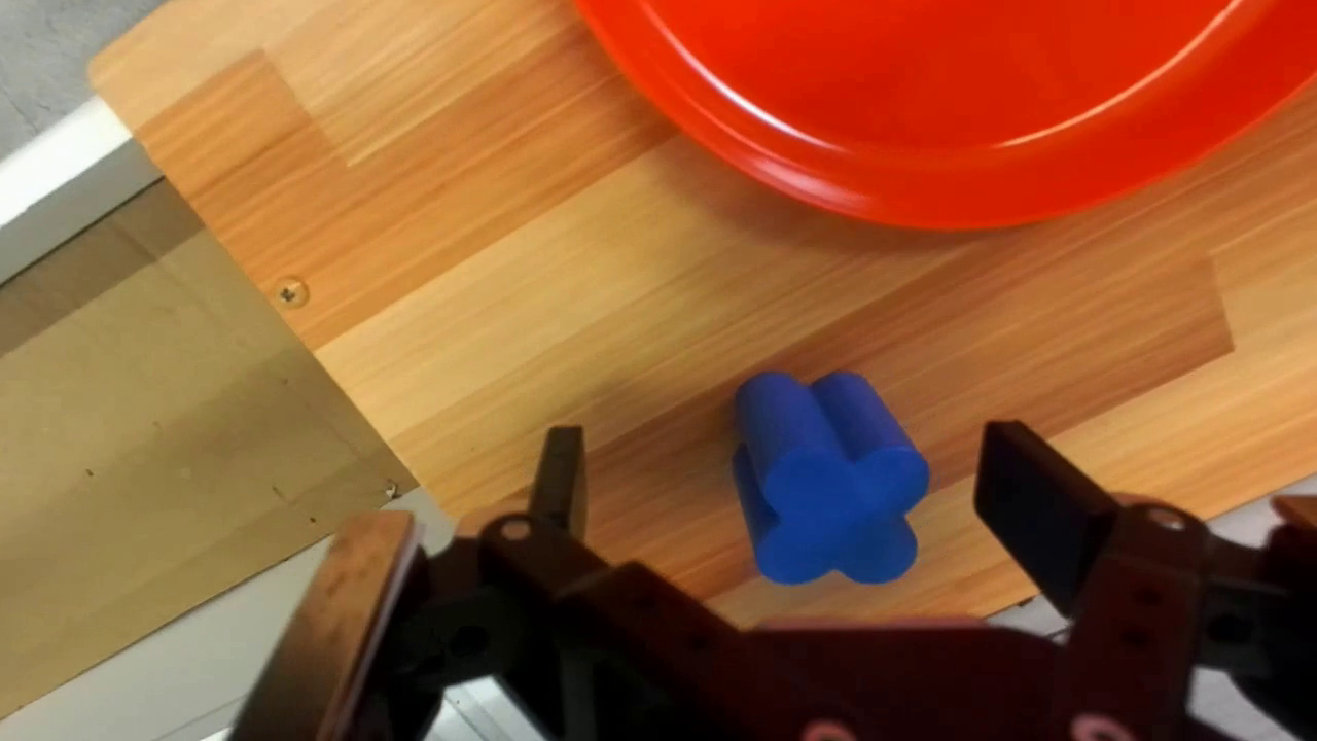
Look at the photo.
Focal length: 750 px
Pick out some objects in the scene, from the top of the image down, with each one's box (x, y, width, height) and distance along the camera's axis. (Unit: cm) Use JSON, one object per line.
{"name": "red plate", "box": [577, 0, 740, 228], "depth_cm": 15.6}
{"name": "blue clover-shaped block", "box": [733, 373, 197, 211], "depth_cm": 14.7}

